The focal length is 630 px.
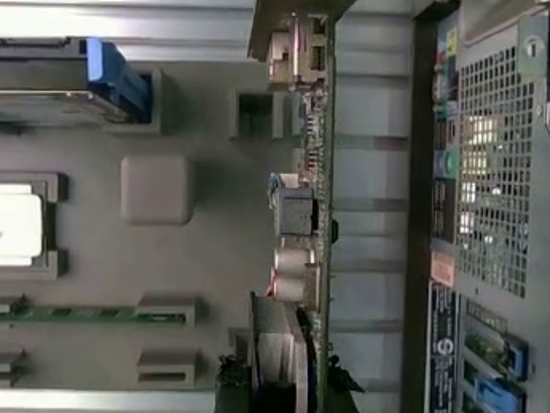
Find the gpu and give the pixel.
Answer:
[313, 171]

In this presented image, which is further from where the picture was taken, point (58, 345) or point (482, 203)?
point (58, 345)

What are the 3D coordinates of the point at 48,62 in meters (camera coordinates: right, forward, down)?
(-0.088, 0.239, -0.056)

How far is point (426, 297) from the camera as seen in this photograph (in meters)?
0.397

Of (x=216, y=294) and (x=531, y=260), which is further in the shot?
(x=216, y=294)

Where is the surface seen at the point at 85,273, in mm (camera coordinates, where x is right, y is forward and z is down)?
(-120, 393, 42)

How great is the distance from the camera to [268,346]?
14.0cm

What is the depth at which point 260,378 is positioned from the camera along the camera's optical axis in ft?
0.442

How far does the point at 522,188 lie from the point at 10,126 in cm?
28.6

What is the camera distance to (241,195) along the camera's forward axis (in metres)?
0.398

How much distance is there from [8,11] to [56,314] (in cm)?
19.3

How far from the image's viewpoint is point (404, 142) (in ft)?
1.337

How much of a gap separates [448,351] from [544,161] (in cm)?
17.9

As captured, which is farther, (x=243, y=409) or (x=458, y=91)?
(x=458, y=91)

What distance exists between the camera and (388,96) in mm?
405

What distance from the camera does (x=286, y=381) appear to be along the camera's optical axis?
0.135 meters

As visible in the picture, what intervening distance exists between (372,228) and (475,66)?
0.415 feet

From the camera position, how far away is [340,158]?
1.333 ft
